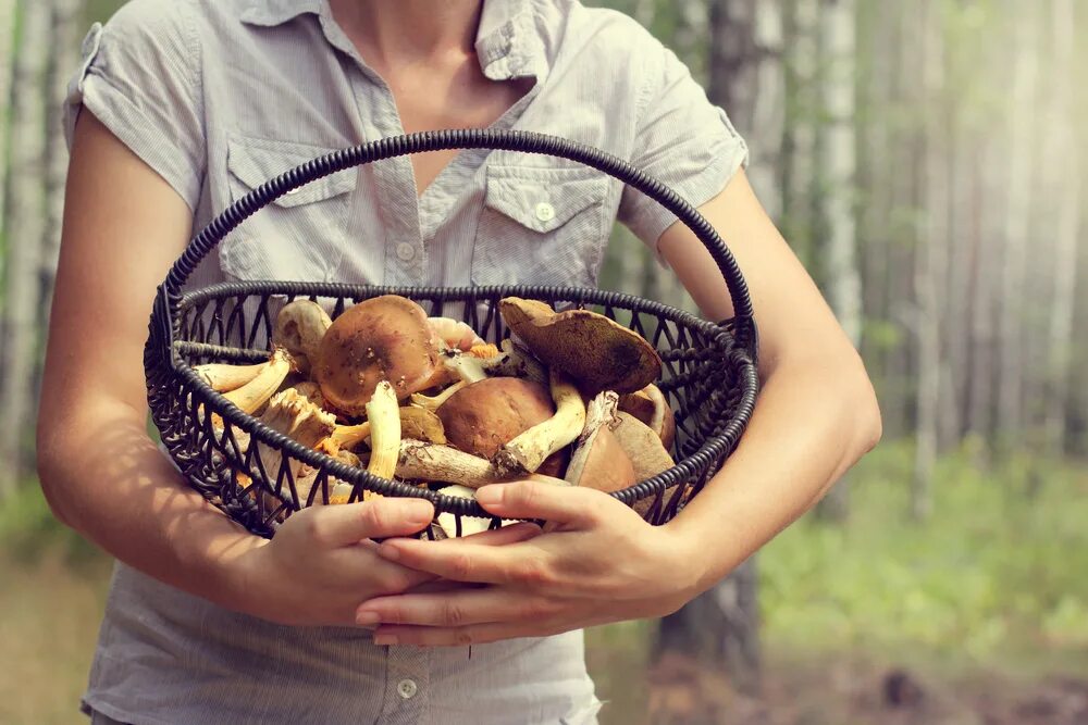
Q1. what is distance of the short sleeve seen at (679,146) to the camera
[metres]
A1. Looks like 1.275 m.

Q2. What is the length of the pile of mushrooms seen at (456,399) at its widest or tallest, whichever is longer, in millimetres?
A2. Approximately 294 mm.

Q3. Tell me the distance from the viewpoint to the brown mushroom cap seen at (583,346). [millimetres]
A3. Its depth is about 1063 mm.

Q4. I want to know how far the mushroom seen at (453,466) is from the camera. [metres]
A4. Looks like 0.990 m.

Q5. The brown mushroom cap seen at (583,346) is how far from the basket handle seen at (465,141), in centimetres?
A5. Just about 14.8 cm.

